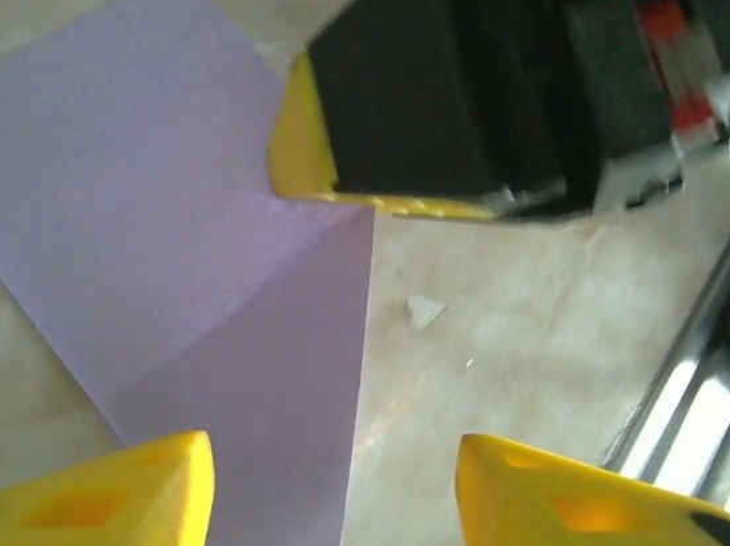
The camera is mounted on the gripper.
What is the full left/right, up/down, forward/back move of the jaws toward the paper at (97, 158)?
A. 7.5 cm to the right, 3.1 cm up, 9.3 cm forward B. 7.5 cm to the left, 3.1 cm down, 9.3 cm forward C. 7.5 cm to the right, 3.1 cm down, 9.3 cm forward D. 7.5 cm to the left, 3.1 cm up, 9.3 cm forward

D

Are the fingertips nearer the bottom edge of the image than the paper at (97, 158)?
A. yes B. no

A

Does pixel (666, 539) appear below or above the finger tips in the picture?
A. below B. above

A

